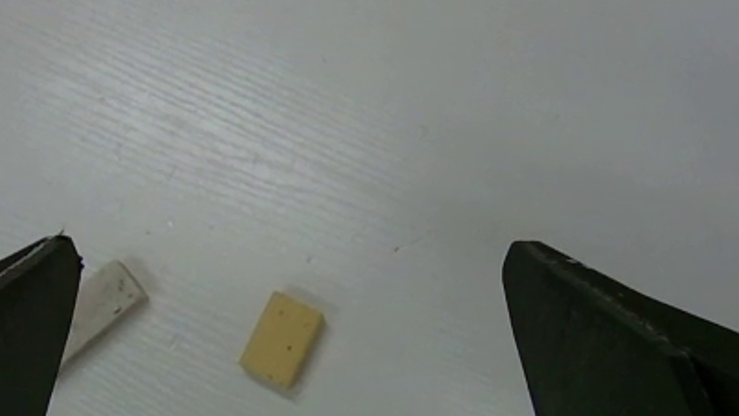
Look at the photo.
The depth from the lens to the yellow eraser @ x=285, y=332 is 280 mm.
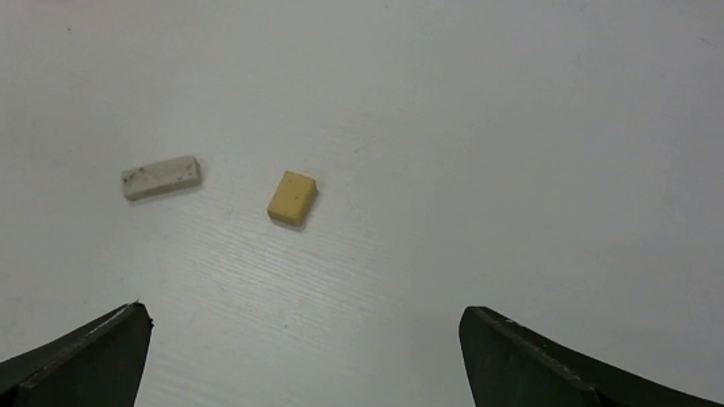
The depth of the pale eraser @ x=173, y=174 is 364 mm.
